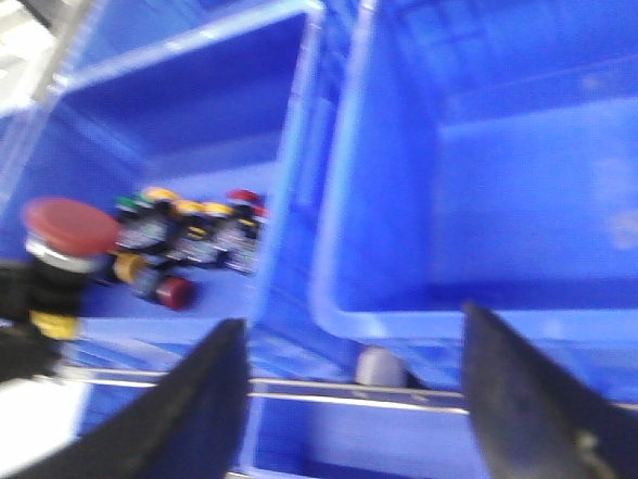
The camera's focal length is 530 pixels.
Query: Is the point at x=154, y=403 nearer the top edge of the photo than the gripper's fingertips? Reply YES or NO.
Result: NO.
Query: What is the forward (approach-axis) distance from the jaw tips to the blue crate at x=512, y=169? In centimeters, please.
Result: Estimated 37.2 centimeters.
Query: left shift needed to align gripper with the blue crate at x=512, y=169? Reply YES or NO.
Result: NO
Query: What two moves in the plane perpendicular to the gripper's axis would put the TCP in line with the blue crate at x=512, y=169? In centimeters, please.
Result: The gripper should go 15.4 centimeters right and 7.0 centimeters down.
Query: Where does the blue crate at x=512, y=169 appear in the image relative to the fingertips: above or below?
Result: The blue crate at x=512, y=169 appears above the fingertips in the image.
